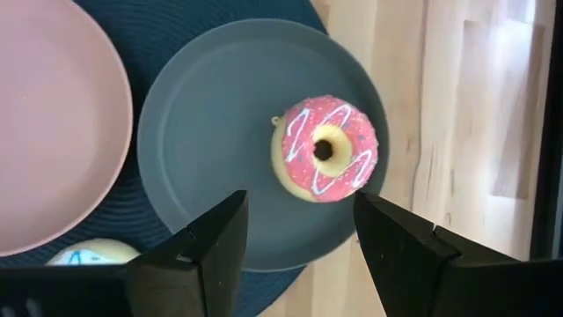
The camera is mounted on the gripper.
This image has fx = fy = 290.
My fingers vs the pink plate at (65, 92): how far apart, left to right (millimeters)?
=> left: 176 millimeters
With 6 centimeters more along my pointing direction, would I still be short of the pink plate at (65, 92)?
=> yes
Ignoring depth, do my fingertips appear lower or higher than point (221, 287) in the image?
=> higher
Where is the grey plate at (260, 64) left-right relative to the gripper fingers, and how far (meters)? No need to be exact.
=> left: 0.03 meters
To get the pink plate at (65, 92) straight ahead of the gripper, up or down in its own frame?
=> up
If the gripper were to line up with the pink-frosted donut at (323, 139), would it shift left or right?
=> right
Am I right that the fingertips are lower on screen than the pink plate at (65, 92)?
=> yes
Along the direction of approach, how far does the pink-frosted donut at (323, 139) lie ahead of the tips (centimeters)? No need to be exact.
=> 12 centimeters
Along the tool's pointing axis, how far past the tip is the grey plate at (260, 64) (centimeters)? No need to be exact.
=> 15 centimeters
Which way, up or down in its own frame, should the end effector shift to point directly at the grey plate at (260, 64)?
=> up
